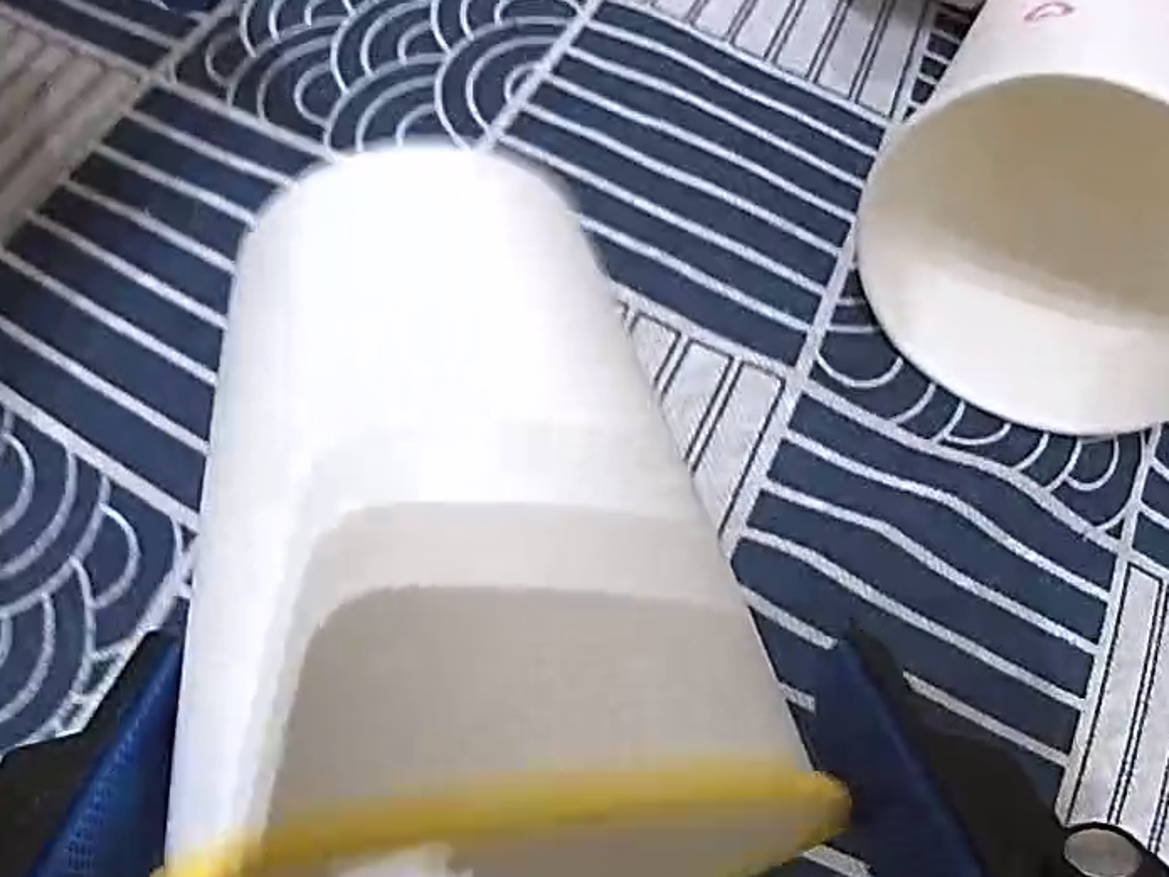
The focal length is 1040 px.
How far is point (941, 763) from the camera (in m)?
0.086
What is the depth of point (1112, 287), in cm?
16.7
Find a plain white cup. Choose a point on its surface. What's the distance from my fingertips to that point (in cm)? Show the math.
Where the fingertips would meet: pixel (503, 667), depth ≈ 12.9 cm
Plain white cup: pixel (476, 672), depth ≈ 8.0 cm
Forward = object depth - fingertip depth = 8.0 - 12.9 = -4.9 cm
Right of the fingertips ≈ -0.3 cm
Down from the fingertips ≈ -1.4 cm
Distance = √(forward² + right² + down²) = √((-4.9)² + (-0.3)² + (-1.4)²) = 5.1 cm
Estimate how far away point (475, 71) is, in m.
0.213
